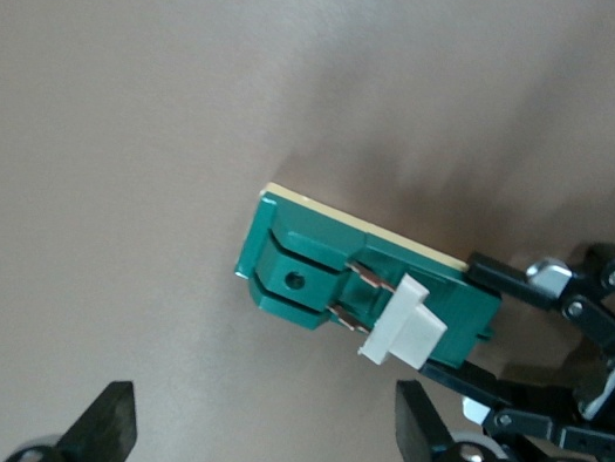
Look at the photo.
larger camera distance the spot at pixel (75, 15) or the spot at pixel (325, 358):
The spot at pixel (325, 358).
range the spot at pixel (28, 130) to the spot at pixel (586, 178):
10.8 in.
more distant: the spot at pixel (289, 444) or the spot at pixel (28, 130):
The spot at pixel (289, 444).
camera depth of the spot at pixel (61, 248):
9.9 in.
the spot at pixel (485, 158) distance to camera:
8.2 in.
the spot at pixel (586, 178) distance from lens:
8.1 in.
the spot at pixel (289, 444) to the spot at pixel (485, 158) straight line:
7.9 in.
